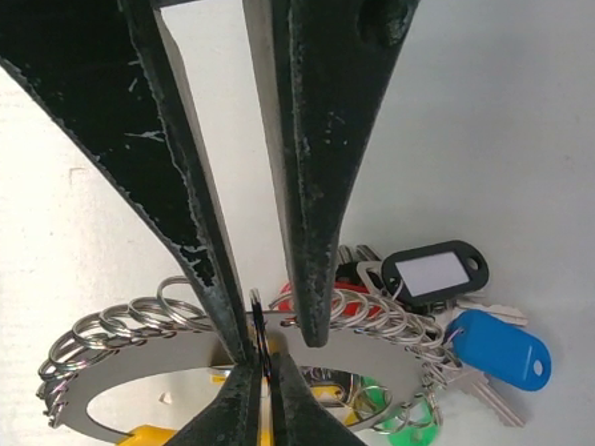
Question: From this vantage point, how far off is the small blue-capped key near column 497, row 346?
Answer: Somewhere near 21.3 cm.

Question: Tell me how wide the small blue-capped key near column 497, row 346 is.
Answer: Around 2.0 cm, I'd say.

